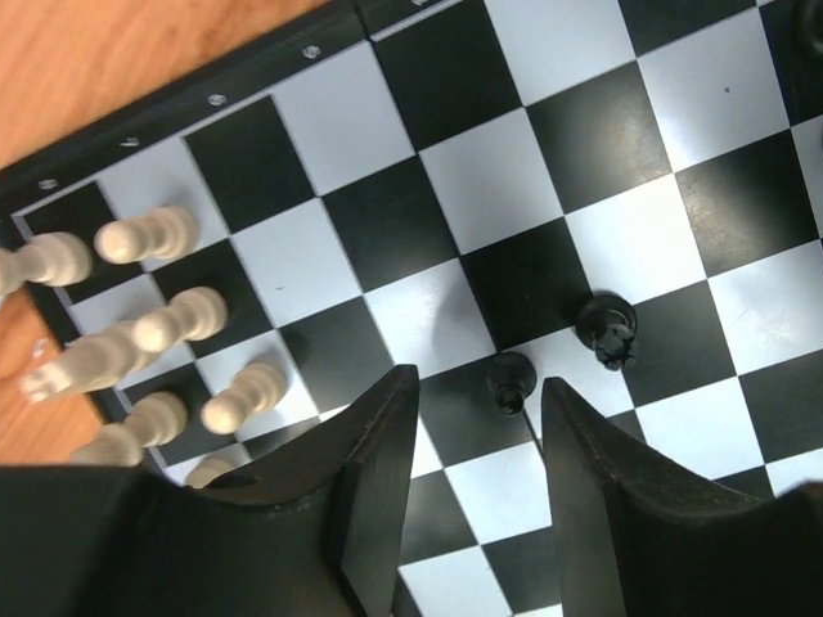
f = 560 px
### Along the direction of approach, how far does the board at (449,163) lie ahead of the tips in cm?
5.1

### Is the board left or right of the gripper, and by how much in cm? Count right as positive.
-0.9

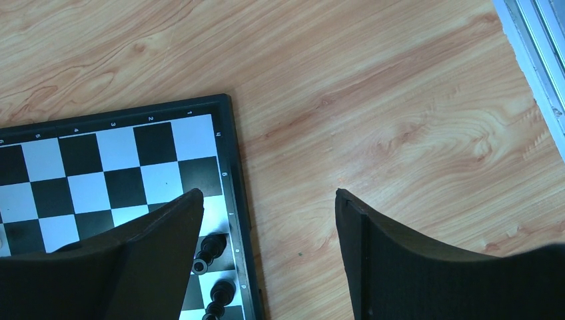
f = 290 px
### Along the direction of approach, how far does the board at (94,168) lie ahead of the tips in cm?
6.2

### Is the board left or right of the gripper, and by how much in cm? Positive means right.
-14.5

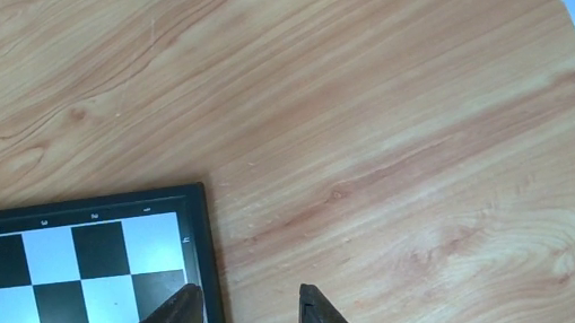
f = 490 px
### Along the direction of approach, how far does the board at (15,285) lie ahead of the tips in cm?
8.2

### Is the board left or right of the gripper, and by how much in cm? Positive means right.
-14.7

